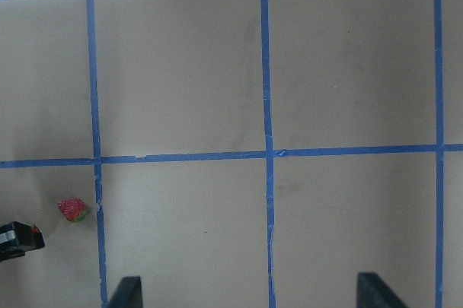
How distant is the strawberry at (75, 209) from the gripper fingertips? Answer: 0.38 m
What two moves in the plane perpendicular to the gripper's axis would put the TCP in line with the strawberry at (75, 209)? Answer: left 0.21 m / down 0.05 m
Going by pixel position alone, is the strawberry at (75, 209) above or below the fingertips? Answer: above
